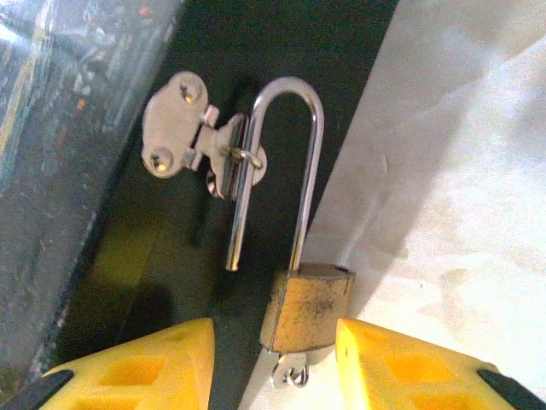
Quick one: pixel (514, 170) nearer the lens than pixel (435, 346)?
No
Quick one: pixel (186, 312) nearer the lens than pixel (333, 80)?
Yes
Quick one: pixel (182, 62) nearer the lens than pixel (372, 285)?
Yes
Does pixel (10, 139) fall at a range of less than 25 centimetres from the camera?
Yes
How much is the distance from pixel (333, 80) to pixel (186, 312)?
9.1 centimetres
